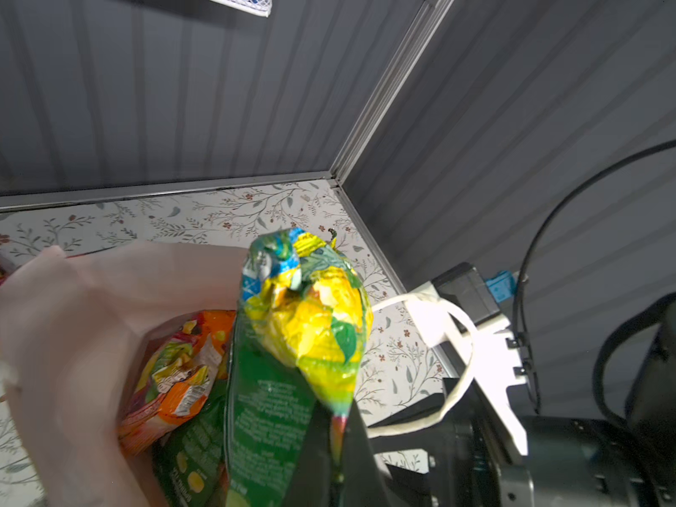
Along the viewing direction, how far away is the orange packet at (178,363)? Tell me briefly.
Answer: About 11.0 inches.
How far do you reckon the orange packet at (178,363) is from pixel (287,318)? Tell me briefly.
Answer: Roughly 10.5 inches.
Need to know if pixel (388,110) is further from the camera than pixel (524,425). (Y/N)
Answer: Y
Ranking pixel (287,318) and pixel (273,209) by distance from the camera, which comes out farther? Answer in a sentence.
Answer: That would be pixel (273,209).
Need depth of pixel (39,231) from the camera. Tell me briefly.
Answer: Close to 15.8 inches.
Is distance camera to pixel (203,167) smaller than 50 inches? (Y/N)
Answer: Y
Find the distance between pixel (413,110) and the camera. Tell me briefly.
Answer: 24.6 inches, roughly.
